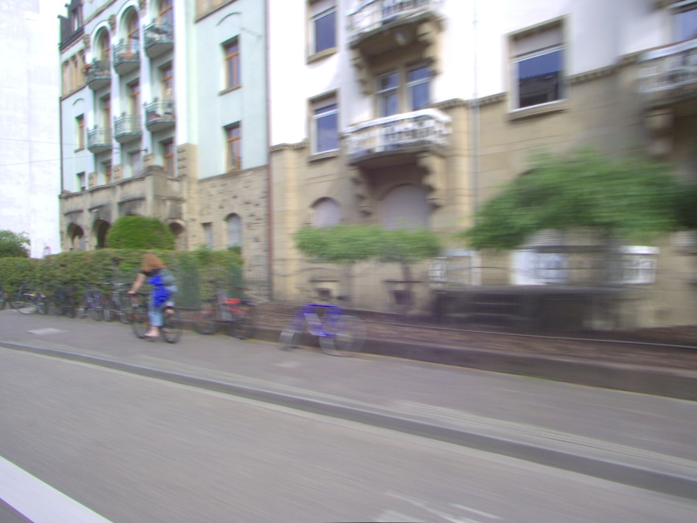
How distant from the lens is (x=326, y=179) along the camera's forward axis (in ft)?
50.7

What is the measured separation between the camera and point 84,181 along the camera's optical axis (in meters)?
28.3

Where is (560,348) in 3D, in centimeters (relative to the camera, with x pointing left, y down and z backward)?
(-292, 115, -569)

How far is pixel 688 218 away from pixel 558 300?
9.35 ft

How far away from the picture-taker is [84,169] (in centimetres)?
2777

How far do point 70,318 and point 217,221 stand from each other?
7.44 metres

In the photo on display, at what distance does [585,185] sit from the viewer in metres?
5.36

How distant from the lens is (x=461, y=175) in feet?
39.0

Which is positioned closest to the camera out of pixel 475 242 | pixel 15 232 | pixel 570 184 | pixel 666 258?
pixel 570 184

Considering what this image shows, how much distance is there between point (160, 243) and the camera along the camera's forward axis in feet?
47.7

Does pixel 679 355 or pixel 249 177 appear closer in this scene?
pixel 679 355

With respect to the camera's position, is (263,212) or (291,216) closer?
(291,216)

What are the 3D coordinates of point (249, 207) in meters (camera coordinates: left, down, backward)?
(4.02, -2.11, -17.85)

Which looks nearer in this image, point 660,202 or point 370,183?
point 660,202

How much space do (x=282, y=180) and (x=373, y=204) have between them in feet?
14.4

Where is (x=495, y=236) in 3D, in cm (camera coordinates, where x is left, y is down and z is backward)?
(-220, -37, -628)

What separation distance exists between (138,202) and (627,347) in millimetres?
19194

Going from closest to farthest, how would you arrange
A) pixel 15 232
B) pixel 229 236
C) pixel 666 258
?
1. pixel 666 258
2. pixel 229 236
3. pixel 15 232

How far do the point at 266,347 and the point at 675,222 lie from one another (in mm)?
6420

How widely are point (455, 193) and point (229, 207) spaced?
10576 millimetres

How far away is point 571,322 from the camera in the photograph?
7929mm

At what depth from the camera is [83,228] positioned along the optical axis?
25165 mm

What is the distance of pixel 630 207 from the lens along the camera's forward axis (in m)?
5.09
